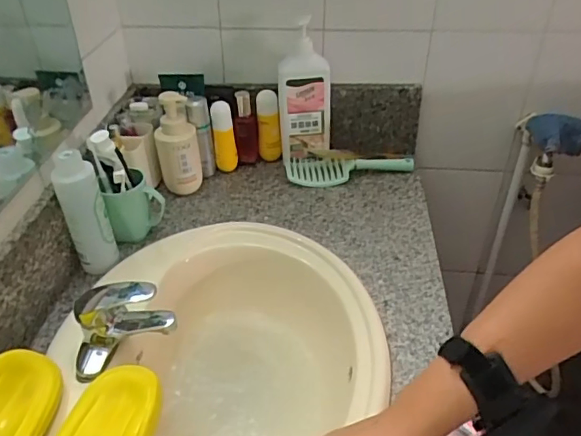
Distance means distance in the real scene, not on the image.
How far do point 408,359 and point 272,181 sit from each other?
456 millimetres

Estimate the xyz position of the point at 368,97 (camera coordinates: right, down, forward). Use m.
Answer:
(0.154, -0.239, 1.011)

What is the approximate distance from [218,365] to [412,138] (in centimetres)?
59.0

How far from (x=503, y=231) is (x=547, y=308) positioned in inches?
31.84

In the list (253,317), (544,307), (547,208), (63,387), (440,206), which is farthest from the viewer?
(440,206)

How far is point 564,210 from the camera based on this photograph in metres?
1.04

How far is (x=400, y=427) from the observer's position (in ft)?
1.33

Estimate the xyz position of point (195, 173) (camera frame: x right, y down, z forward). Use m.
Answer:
(-0.176, -0.082, 0.938)

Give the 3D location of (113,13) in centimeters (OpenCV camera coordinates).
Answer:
(-32.2, -37.2, 91.3)

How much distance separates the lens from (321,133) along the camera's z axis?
1002 millimetres

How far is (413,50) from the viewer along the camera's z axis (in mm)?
967

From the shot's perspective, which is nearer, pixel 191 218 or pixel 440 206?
pixel 191 218

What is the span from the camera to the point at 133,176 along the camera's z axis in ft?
2.75

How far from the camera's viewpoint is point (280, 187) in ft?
3.26

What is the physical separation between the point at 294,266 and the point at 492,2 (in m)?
0.56

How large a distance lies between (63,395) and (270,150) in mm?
586

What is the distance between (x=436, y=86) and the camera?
1.01m

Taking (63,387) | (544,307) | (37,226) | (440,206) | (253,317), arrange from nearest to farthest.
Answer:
(544,307) → (63,387) → (37,226) → (253,317) → (440,206)

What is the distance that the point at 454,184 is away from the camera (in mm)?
1140

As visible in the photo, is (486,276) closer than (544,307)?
No

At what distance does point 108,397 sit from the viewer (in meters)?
0.59

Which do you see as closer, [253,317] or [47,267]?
[47,267]

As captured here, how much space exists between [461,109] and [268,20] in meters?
0.44
